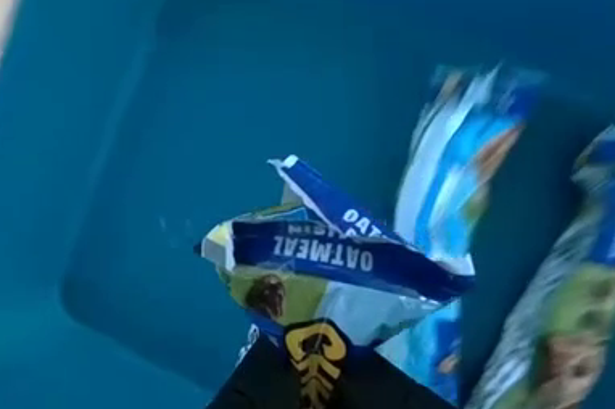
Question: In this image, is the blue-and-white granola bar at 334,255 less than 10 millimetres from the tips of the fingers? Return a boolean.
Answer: false

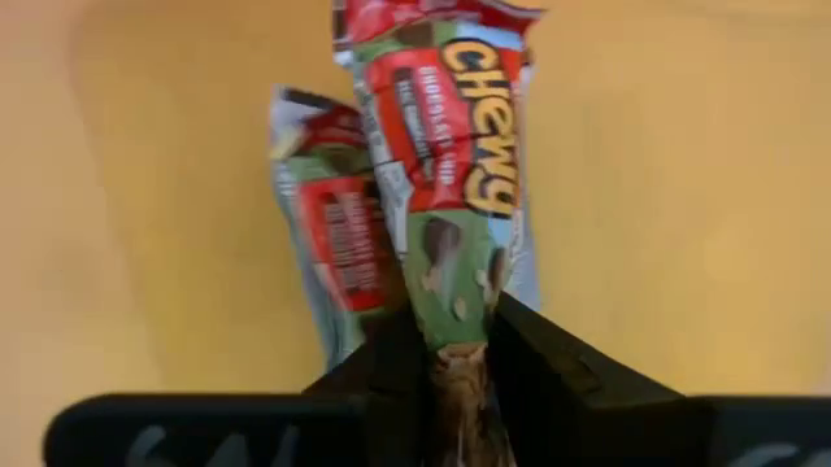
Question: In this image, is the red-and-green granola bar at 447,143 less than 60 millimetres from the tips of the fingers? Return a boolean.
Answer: true

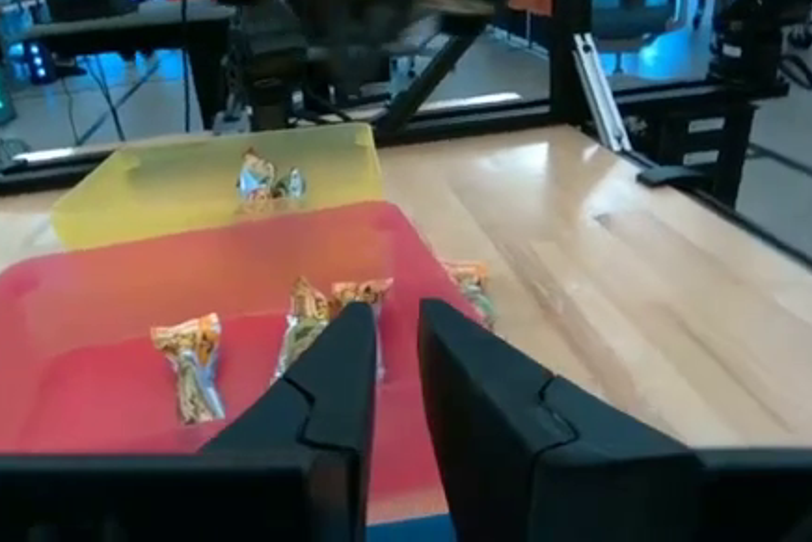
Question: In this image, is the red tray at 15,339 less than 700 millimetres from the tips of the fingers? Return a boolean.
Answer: true

